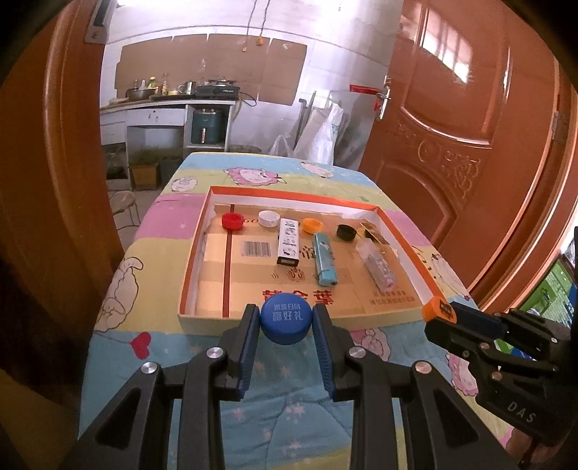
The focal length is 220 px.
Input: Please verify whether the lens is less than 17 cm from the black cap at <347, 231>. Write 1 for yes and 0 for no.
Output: 0
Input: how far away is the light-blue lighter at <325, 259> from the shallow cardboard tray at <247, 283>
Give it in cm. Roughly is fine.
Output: 10 cm.
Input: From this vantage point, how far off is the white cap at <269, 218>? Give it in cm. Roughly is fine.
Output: 31 cm.
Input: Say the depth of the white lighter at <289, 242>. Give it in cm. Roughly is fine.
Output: 27 cm.
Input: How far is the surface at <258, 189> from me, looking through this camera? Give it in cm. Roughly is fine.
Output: 33 cm.
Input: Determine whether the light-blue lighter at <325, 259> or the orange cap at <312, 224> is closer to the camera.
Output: The light-blue lighter.
